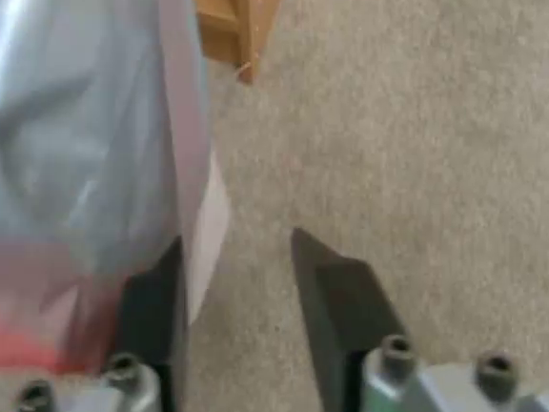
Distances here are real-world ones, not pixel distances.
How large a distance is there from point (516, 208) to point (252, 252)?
0.26 m

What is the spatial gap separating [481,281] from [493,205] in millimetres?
64

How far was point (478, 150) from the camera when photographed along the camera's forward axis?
1.687 feet

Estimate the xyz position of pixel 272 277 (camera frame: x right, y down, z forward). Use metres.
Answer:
(-0.004, 0.053, 0.466)

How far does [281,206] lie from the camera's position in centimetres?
49.3

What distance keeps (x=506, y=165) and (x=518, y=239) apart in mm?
62

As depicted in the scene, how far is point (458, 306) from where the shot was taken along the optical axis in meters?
0.46

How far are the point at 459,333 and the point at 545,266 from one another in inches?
3.91

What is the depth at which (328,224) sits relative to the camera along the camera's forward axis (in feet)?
1.59

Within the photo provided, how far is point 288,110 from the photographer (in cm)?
53.2

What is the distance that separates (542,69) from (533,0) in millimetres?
73

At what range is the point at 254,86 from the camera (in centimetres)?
54.3

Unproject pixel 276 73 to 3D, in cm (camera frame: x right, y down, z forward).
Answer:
(0.1, -11.6, 54.8)

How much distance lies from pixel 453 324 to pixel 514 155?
0.16 m

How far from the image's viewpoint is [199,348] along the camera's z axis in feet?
1.42

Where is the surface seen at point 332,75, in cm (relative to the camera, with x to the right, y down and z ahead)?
(6.4, -11.2, 54.7)

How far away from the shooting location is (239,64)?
545 mm

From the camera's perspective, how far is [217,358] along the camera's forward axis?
431mm
